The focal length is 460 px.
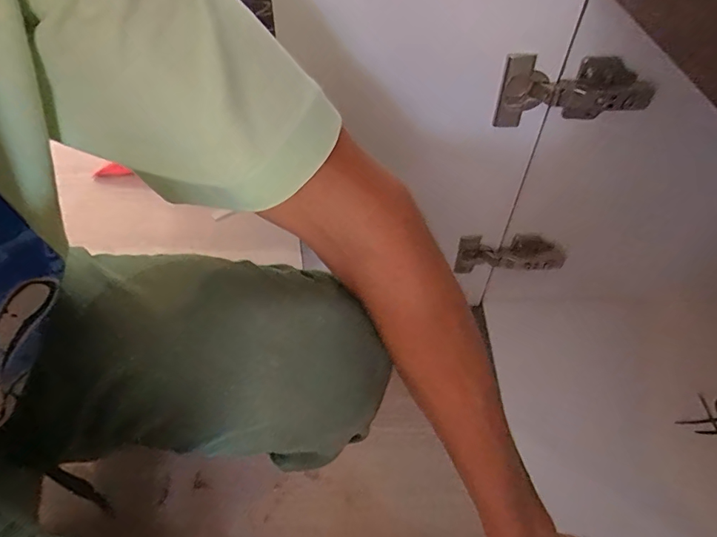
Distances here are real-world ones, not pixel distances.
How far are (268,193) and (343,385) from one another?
11.4 cm

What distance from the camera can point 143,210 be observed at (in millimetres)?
881

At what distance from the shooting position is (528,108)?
40.5cm

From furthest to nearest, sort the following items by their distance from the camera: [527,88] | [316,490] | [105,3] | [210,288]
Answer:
[316,490], [527,88], [210,288], [105,3]

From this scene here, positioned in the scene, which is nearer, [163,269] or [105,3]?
[105,3]

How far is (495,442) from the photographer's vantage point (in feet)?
0.923

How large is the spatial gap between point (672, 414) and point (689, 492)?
0.274 feet

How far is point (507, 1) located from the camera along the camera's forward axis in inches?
15.06

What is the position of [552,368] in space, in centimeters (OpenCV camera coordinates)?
(24.1, 12.4, 56.5)

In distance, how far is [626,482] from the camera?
480 millimetres

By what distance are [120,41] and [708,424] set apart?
65.5 centimetres

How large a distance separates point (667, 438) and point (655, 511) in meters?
0.085

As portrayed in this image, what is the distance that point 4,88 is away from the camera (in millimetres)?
192

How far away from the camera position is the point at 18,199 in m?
0.227

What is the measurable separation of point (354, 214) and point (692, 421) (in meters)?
0.515

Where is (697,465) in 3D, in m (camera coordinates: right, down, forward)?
(0.367, 0.214, 0.494)

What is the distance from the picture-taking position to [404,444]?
22.19 inches

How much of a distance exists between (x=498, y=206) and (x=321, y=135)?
323mm

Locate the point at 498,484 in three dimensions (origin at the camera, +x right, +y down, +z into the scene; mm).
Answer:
(87, 134, 282)

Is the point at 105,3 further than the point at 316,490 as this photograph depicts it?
No

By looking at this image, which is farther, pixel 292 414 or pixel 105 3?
pixel 292 414

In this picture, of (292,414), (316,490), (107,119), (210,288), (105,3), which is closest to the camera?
(105,3)

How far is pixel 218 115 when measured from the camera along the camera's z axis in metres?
0.204
